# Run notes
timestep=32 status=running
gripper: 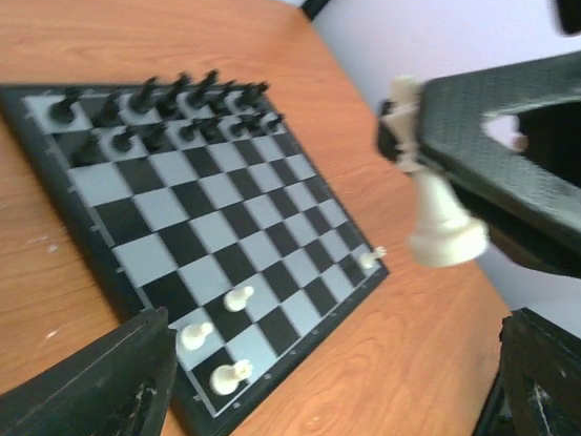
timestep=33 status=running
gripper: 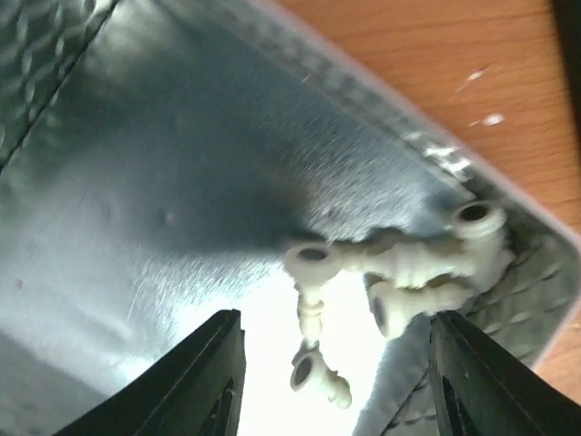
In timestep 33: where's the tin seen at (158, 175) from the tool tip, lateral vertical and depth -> left by 2.6in, up by 0.5in and forward by 2.5in
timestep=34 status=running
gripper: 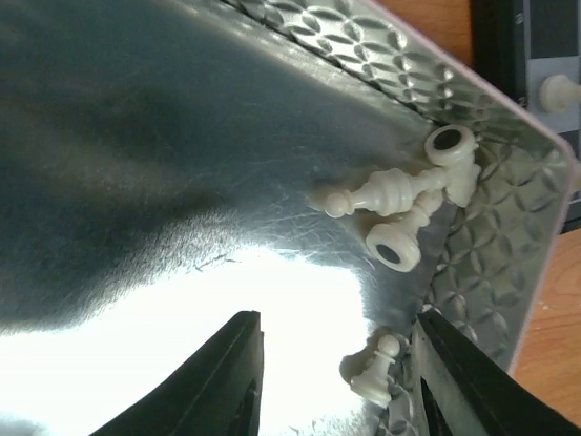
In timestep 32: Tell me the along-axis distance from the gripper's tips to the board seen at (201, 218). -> 8.7in
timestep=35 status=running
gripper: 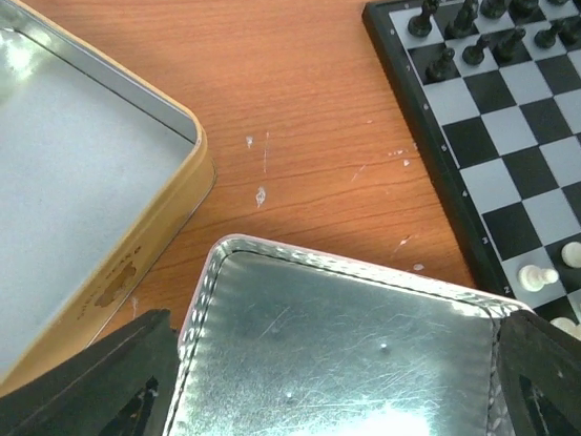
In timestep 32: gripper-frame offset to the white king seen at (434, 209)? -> right by 0.9in, up by 0.9in and forward by 0.8in
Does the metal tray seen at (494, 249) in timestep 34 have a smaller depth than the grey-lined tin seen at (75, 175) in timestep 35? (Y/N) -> Y
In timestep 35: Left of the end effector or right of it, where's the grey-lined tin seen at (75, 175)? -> left
